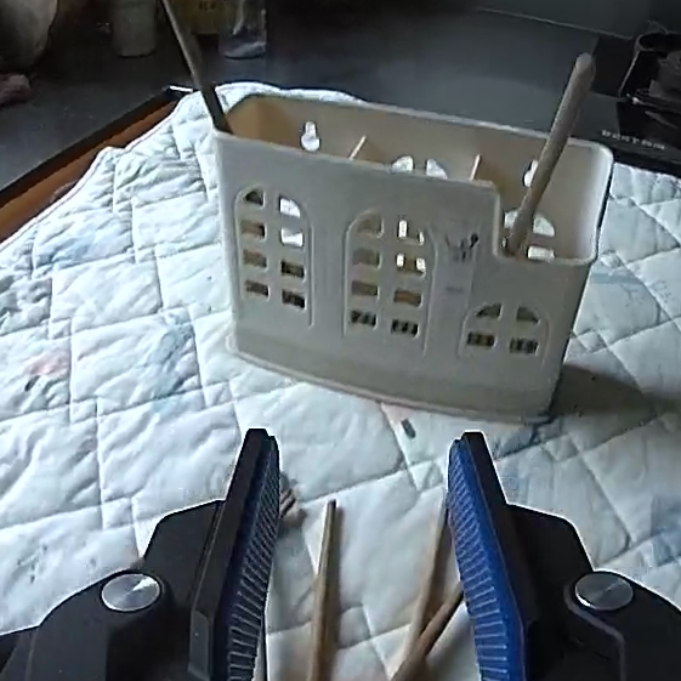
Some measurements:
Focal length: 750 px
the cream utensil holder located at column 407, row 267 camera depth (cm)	36.2
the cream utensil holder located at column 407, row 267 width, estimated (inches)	7.3
